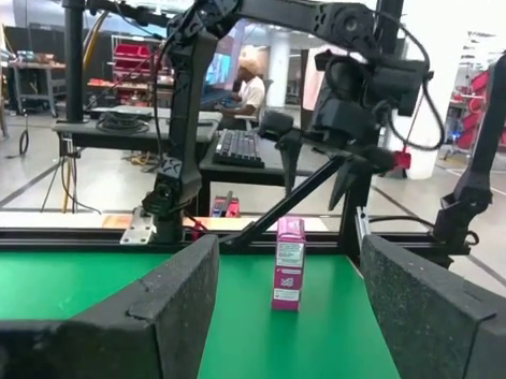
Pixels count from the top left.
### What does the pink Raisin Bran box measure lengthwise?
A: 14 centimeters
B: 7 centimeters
A: 14 centimeters

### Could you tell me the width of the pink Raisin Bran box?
4 centimeters

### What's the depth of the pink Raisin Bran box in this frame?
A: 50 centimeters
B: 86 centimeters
A: 50 centimeters

